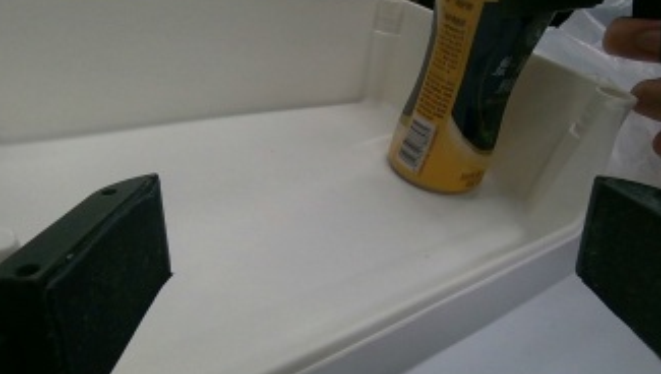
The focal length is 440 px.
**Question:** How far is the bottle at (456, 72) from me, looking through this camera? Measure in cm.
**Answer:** Approx. 23.1 cm.

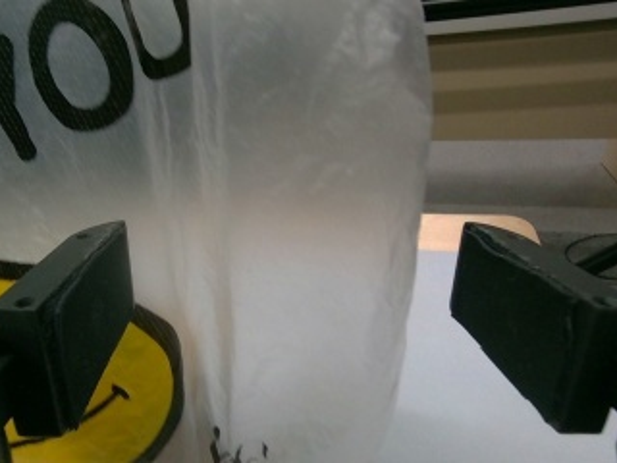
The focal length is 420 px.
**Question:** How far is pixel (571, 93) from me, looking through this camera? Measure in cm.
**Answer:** Approx. 135.4 cm.

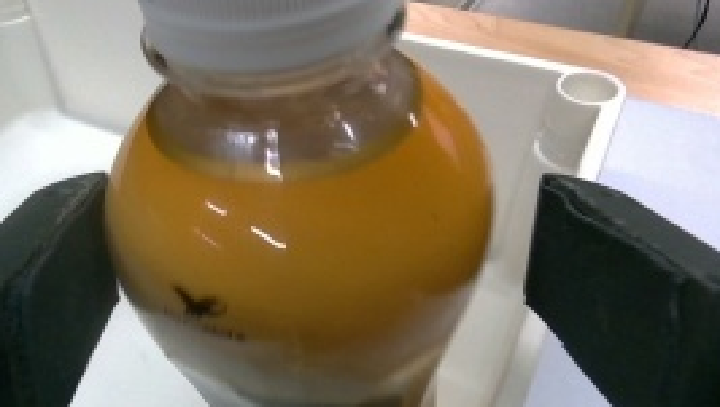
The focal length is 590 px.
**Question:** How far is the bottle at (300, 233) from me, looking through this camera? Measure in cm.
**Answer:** Approx. 6.3 cm.

